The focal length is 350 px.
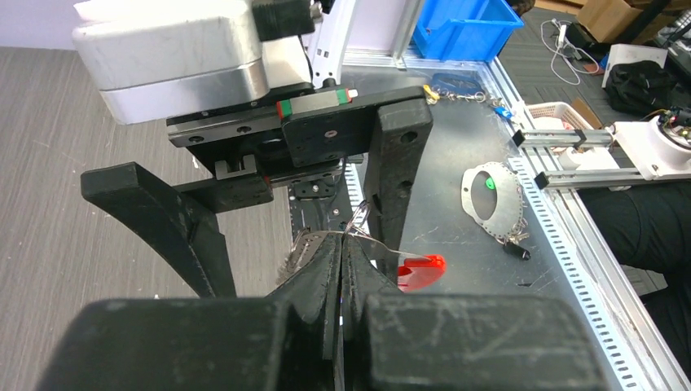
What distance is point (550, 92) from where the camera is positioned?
2401 millimetres

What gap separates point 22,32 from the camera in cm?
66.3

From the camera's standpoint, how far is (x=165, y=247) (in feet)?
0.524

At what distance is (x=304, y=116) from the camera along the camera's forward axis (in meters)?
0.137

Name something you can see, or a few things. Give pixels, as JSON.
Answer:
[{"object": "keyring", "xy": [358, 221]}]

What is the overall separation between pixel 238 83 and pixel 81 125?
0.667 meters

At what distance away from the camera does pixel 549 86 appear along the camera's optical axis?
2432 millimetres

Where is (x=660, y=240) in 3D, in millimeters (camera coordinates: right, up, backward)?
(667, -91, -737)

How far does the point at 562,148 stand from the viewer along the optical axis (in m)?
0.787

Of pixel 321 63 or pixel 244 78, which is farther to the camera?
pixel 321 63

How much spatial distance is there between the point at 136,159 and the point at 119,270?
0.197 meters

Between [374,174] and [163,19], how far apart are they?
0.112m

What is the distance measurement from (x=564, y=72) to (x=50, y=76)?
298.8cm

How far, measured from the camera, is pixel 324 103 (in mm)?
140

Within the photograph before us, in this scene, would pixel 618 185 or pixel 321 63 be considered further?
pixel 618 185

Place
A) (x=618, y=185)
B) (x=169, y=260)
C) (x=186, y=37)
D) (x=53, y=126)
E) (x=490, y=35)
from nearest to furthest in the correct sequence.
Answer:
(x=186, y=37), (x=169, y=260), (x=53, y=126), (x=618, y=185), (x=490, y=35)

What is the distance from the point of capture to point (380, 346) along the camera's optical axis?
0.109 feet

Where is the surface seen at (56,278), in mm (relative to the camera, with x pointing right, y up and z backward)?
(-385, -109, -465)
